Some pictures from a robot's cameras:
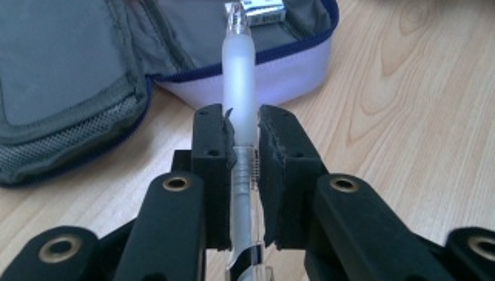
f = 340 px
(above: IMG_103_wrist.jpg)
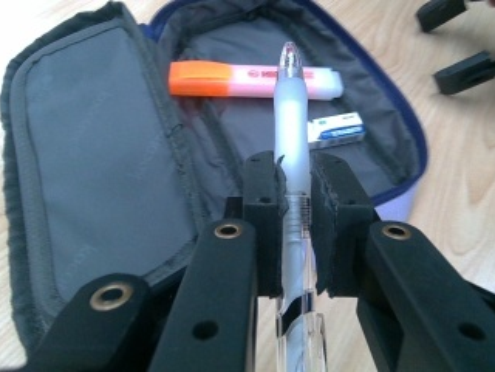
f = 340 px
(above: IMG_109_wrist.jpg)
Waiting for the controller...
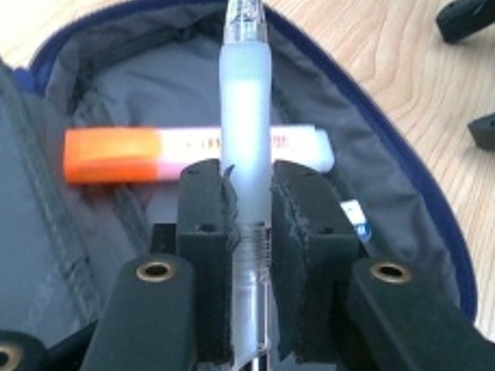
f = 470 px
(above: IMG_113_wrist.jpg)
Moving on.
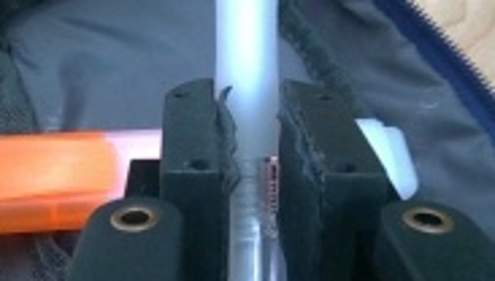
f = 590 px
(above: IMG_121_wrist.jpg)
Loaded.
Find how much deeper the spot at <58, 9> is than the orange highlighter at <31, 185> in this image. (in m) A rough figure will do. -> 0.05 m
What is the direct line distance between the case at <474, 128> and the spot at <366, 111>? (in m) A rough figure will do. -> 0.03 m
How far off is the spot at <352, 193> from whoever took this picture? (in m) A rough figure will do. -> 0.08 m
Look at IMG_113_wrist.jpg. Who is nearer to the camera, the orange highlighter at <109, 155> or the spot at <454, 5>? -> the orange highlighter at <109, 155>
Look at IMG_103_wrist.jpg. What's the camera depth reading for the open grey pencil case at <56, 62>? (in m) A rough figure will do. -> 0.19 m
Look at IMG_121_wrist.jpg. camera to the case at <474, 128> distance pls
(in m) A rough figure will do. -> 0.17 m
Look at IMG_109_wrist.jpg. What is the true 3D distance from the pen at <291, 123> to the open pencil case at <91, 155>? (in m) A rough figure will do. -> 0.14 m
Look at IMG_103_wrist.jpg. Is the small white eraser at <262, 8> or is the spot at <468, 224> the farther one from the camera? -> the small white eraser at <262, 8>
